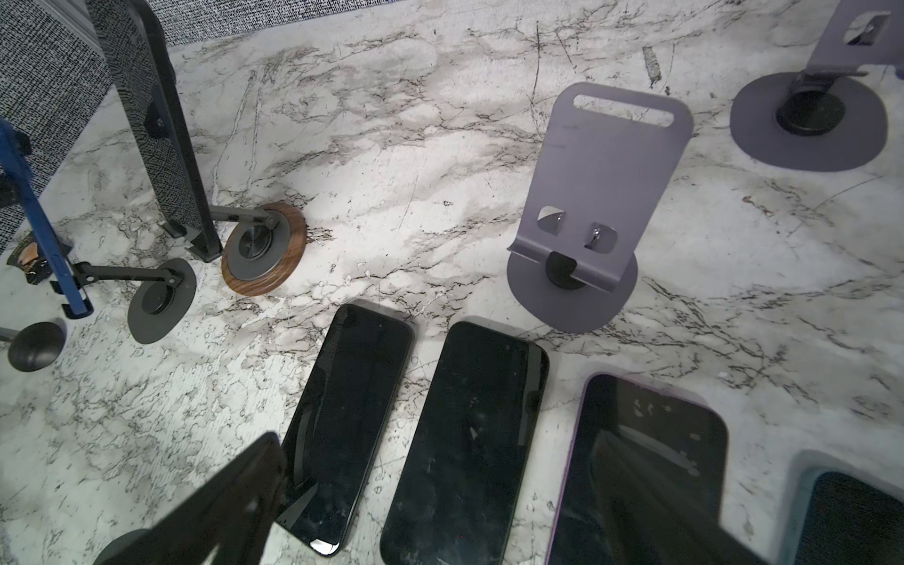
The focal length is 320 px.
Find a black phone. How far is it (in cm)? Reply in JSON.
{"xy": [459, 481], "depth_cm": 19.6}
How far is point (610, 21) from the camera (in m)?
0.308
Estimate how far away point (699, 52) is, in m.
0.270
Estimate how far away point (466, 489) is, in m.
0.194
